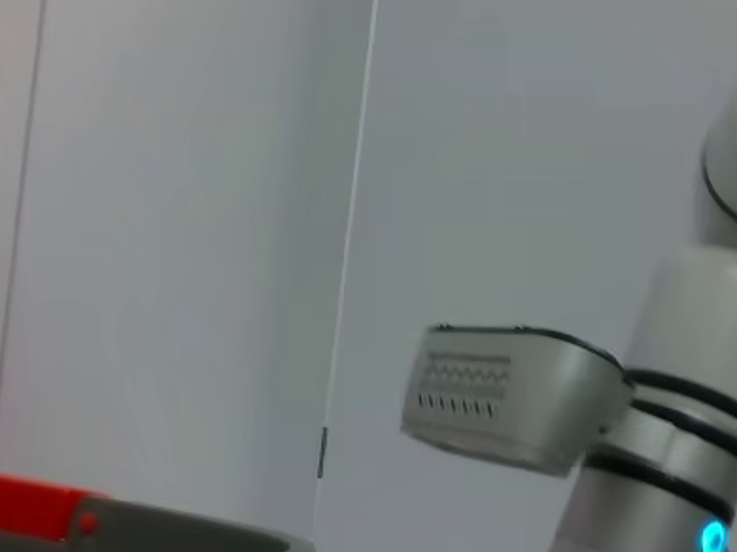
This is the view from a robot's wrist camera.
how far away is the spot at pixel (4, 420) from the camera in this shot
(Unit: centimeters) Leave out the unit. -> 62.5
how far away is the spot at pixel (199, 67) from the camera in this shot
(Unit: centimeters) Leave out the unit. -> 77.5
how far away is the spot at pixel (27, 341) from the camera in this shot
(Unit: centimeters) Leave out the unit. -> 63.8
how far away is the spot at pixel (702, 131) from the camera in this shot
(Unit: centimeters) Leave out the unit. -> 89.3
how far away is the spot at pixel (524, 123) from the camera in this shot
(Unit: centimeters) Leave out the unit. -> 94.2
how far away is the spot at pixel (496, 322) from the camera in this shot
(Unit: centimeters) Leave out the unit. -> 92.9
